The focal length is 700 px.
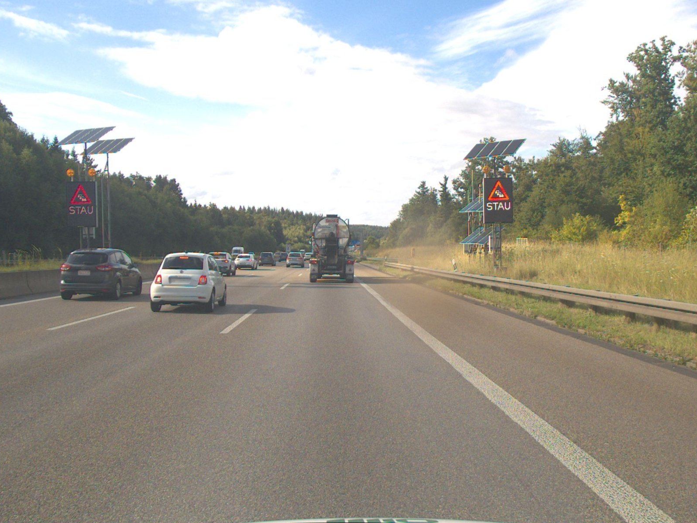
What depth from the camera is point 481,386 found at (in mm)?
8296

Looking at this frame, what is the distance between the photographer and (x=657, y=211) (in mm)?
54050

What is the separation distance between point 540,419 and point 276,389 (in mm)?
3017

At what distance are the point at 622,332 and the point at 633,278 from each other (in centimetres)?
1013

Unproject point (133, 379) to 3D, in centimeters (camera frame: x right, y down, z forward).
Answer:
(-261, 137, 854)

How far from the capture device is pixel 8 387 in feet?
26.2

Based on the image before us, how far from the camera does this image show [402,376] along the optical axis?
29.3 feet

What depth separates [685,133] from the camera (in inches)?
2615

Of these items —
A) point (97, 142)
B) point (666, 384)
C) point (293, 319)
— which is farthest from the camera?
point (97, 142)

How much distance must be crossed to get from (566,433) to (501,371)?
3253mm

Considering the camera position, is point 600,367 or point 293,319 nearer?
point 600,367

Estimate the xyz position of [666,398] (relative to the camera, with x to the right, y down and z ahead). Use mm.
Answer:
(3475, 1427, 7713)

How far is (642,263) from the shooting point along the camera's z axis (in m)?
23.4

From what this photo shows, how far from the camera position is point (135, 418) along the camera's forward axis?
21.4 ft

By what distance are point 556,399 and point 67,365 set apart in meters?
6.36

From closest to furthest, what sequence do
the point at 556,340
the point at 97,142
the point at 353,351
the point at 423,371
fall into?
the point at 423,371, the point at 353,351, the point at 556,340, the point at 97,142

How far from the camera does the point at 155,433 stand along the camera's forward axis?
19.9 feet

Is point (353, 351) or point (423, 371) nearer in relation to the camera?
point (423, 371)

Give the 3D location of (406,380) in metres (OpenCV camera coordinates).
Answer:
(0.71, 1.39, 8.67)

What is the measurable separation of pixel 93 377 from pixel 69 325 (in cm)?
669

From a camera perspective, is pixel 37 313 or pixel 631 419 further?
pixel 37 313

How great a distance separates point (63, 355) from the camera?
10.4 metres

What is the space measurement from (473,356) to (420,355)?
2.67 feet
